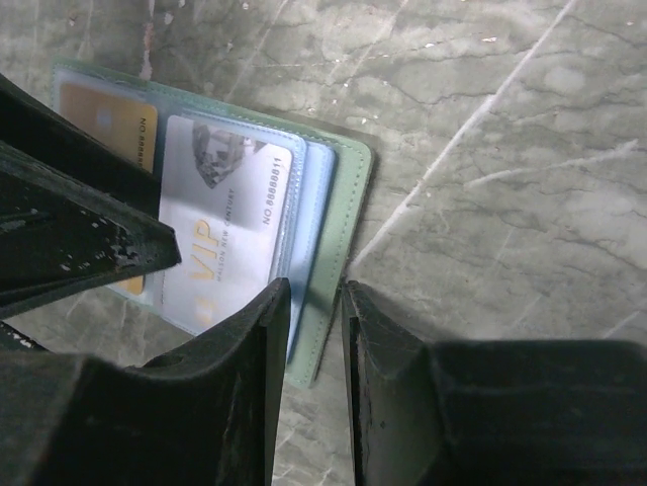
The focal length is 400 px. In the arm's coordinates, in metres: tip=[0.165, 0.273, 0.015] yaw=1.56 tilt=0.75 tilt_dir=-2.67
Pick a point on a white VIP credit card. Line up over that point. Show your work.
White VIP credit card: pixel (223, 177)
Going straight down, the gripper lands at: (323, 284)
Gap right in the image ≈ -0.037 m
Gap up in the image ≈ 0.039 m
Image right, in the arm's axes = (cos(yaw), sin(yaw)) = (cos(1.56), sin(1.56)) = (0.011, 1.000)
Image up, in the arm's axes = (-sin(yaw), cos(yaw)) = (-1.000, 0.011)
Move = gap right × image right + gap up × image up = -0.037 × (0.011, 1.000) + 0.039 × (-1.000, 0.011) = (-0.039, -0.037) m
Target = tip + move = (0.165, 0.273) + (-0.039, -0.037) = (0.126, 0.236) m
Length of the move = √((-0.039)² + (-0.037)²) = 0.054 m
Lined up already (within 0.02 m)? 0.054 ≥ 0.02, so no
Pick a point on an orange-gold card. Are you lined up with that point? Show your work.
Orange-gold card: pixel (119, 122)
Going straight down, the gripper lands at: (323, 284)
Gap right in the image ≈ -0.092 m
Gap up in the image ≈ 0.060 m
Image right, in the arm's axes = (cos(yaw), sin(yaw)) = (cos(1.56), sin(1.56)) = (0.011, 1.000)
Image up, in the arm's axes = (-sin(yaw), cos(yaw)) = (-1.000, 0.011)
Move = gap right × image right + gap up × image up = -0.092 × (0.011, 1.000) + 0.060 × (-1.000, 0.011) = (-0.061, -0.091) m
Target = tip + move = (0.165, 0.273) + (-0.061, -0.091) = (0.104, 0.182) m
Length of the move = √((-0.061)² + (-0.091)²) = 0.110 m
Lined up (within 0.02 m)? 0.110 ≥ 0.02, so no
